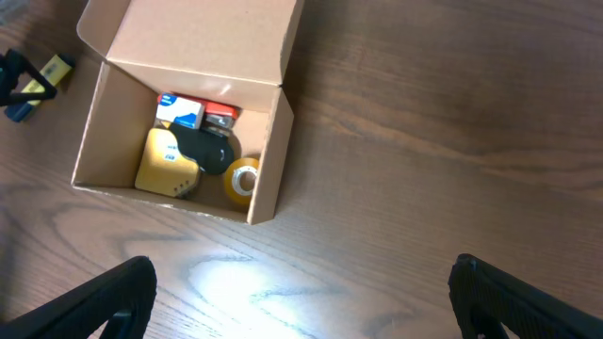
Projected onto the approach axis, the distance from the fingertips to the yellow roll at (246,165) comes to 263 mm.
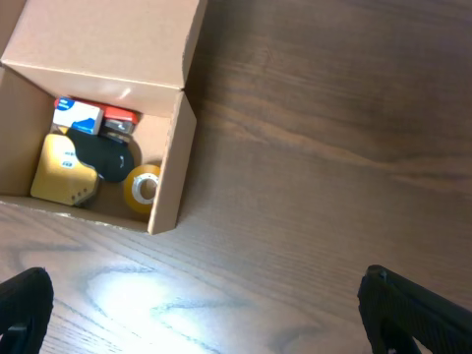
Projected onto the approach axis, the distance from the fingertips to the yellow roll at (147,172) comes to 263 mm.
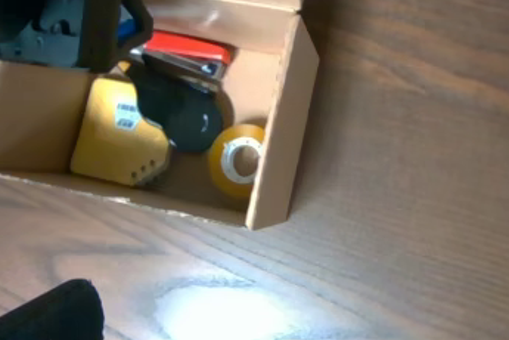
Projected onto the approach axis, the distance from the fingertips to the white barcode label at (126,113) comes to 285 mm.
